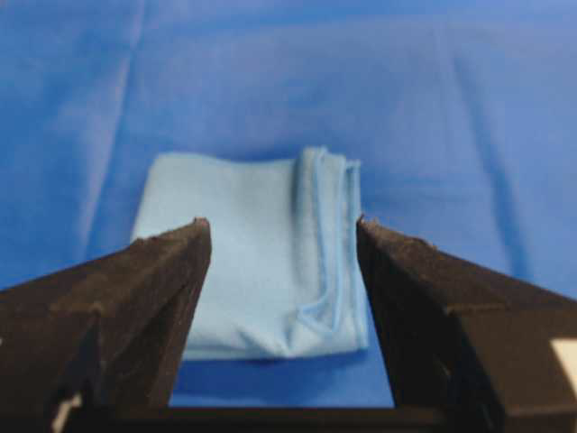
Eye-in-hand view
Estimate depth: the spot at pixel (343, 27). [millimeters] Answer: 497 millimeters
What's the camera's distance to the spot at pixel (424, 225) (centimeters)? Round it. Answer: 37 centimeters
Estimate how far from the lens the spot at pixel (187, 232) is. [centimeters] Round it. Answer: 15 centimeters
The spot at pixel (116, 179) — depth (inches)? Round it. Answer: 17 inches
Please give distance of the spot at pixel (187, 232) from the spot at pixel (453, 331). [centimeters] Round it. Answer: 7 centimeters
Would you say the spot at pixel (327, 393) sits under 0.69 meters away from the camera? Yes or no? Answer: Yes
